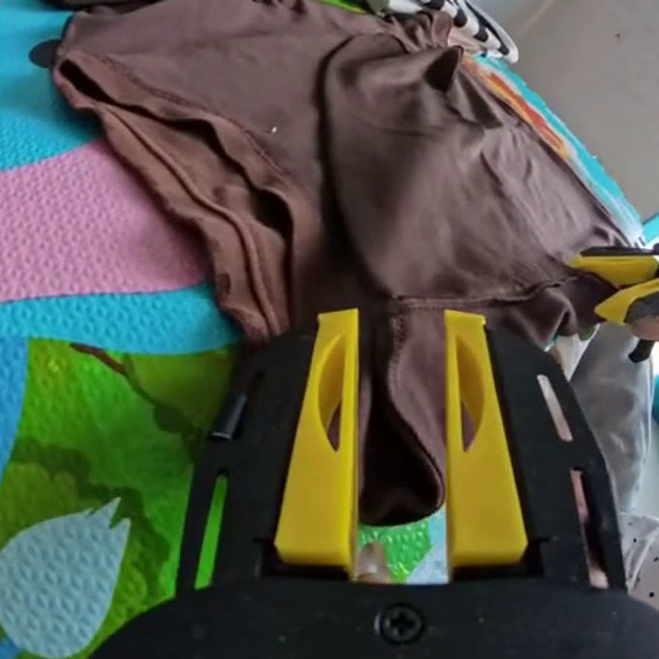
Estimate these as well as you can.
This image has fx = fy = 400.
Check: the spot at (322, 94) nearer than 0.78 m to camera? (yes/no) Yes
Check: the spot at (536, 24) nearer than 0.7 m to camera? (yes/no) No
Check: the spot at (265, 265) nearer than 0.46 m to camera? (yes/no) Yes
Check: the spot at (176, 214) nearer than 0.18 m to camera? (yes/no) No
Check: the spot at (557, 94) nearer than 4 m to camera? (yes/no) Yes
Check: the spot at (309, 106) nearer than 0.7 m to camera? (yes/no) Yes
